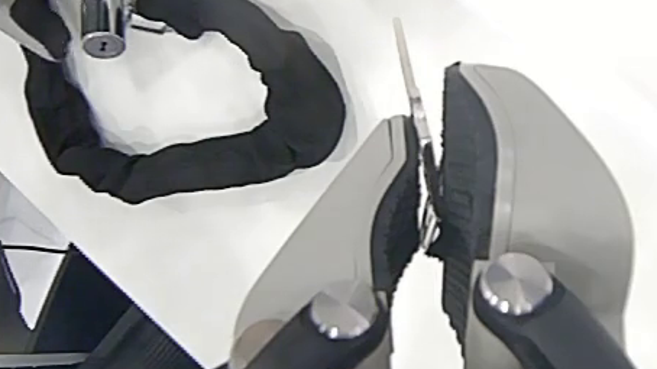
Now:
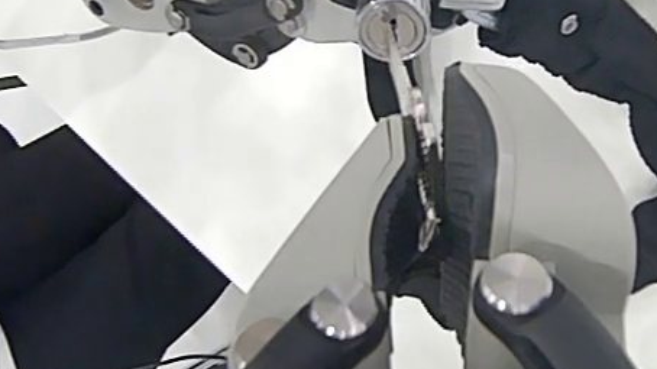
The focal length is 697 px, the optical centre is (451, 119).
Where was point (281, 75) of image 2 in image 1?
out of view
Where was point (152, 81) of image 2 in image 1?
out of view
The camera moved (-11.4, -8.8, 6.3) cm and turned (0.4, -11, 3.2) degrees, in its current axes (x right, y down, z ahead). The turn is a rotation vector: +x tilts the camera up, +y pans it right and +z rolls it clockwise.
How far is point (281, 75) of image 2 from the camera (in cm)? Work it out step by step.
Match in image 1: out of view, so can't triangulate
Depth by eye ≈ 37.1 cm
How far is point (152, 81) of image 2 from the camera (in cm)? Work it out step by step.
Match in image 1: out of view, so can't triangulate
Depth by eye ≈ 43.3 cm
